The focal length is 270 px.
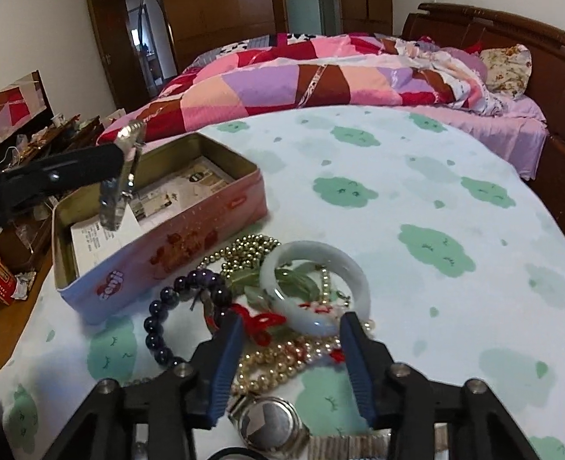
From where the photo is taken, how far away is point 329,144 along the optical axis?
332 mm

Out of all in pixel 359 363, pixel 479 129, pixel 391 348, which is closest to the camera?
pixel 359 363

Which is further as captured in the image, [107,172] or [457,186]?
[457,186]

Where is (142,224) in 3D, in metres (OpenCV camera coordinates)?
(-0.148, -0.008, 0.257)

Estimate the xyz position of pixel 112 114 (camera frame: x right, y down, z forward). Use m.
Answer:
(-1.926, -1.348, 2.403)

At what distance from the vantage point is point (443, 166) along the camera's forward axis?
0.273 meters

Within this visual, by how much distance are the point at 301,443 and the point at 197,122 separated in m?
0.880

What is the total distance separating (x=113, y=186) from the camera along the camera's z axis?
120 mm

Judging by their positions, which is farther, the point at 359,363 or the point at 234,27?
the point at 234,27

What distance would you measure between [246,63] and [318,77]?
1.119ft

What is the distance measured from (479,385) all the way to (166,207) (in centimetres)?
29.9

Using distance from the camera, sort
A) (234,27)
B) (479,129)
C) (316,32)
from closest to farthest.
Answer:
1. (479,129)
2. (234,27)
3. (316,32)

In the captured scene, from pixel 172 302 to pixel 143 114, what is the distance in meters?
0.918

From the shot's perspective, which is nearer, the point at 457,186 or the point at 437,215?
the point at 437,215

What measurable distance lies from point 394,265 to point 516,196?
0.655 ft

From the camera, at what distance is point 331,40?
1.024 meters

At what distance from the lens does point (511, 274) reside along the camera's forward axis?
162 mm

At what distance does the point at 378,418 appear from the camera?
0.187ft

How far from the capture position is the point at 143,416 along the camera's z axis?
5.6 centimetres

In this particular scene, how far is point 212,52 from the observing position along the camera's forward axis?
5.320ft

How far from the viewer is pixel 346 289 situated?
184 millimetres

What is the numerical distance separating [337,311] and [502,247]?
0.176 m

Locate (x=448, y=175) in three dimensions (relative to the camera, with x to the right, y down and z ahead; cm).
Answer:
(18.9, -6.7, 26.2)
